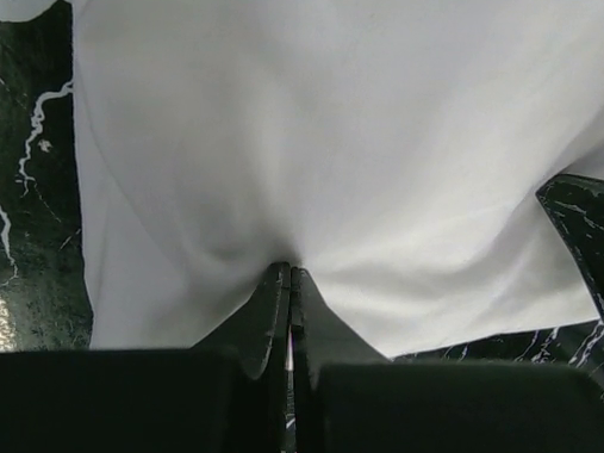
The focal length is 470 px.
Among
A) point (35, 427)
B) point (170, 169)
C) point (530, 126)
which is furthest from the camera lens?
point (530, 126)

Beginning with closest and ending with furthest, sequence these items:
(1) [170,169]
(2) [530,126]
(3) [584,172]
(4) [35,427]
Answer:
(4) [35,427] < (1) [170,169] < (2) [530,126] < (3) [584,172]

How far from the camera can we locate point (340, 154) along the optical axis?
5.23 inches

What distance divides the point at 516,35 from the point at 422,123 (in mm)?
36

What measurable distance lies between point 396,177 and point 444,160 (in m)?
0.018

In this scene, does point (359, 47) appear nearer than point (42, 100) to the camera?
No

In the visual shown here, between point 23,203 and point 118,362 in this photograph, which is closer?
point 118,362

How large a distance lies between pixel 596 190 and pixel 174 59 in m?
0.145

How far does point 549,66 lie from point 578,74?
13mm

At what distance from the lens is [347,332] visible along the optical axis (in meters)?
0.092

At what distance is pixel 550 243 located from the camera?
189 millimetres

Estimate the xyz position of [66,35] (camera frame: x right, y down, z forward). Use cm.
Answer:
(-4.8, -3.9, 9.2)

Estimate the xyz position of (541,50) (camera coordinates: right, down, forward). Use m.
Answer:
(0.072, -0.053, 0.137)

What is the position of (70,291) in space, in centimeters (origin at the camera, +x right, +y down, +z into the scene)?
(-6.5, 1.8, 12.9)

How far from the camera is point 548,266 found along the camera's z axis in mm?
195

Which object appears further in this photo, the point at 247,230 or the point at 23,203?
the point at 247,230

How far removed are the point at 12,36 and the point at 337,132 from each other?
0.258 feet

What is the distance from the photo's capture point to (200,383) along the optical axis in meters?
0.035

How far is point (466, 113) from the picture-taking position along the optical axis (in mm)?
141

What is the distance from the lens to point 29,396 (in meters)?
0.033

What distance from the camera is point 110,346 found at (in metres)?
0.141

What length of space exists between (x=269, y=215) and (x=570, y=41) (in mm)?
105

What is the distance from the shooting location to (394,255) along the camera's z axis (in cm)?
16.1
